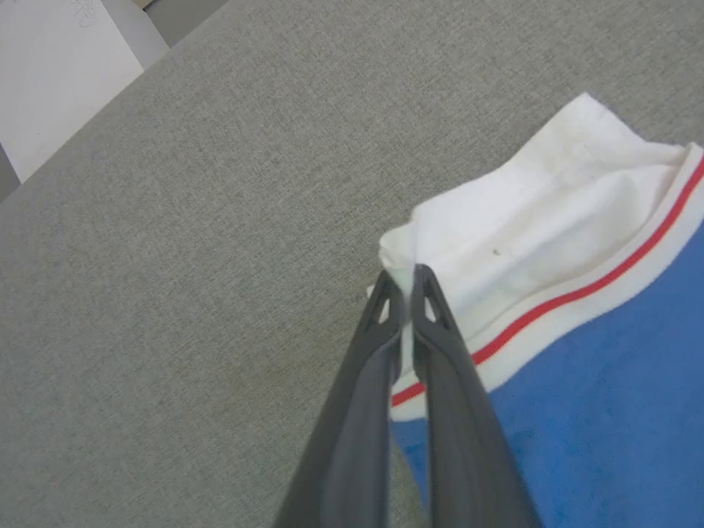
**Tell me how far into the scene the spot at pixel 570,240 sits, measured from the camera.**
131 millimetres

**Answer this for the image: the spot at pixel 45,401 closer to the camera than the spot at pixel 414,494?**
nope

**Measure how far the spot at pixel 570,240 and the white sleeve at 548,219 are from each other.**
12 millimetres

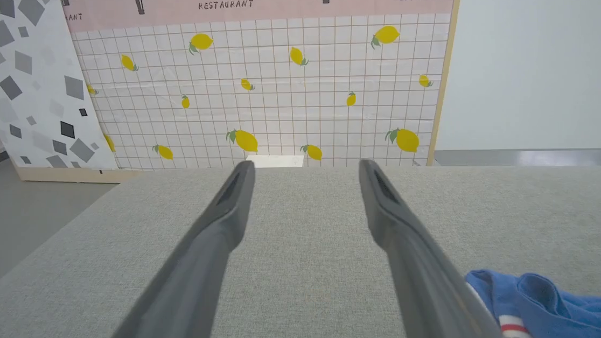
**Tell me how far into the scene the spot at pixel 479,229 sits, measured from the camera.**
313 millimetres

**Answer this for the image: the garment at 549,305 closer to the camera than the spot at pixel 227,328?**
yep

**Measure how far the garment at 549,305 and the spot at pixel 227,328 are from each other.**
246 millimetres

